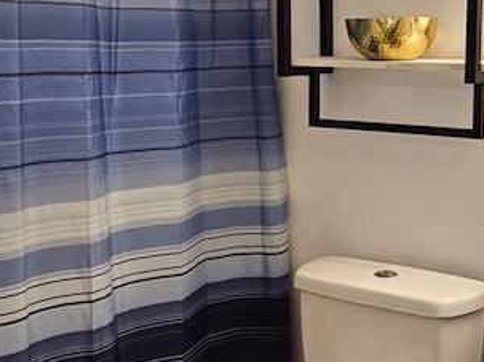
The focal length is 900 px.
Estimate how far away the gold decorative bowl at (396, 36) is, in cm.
211.5
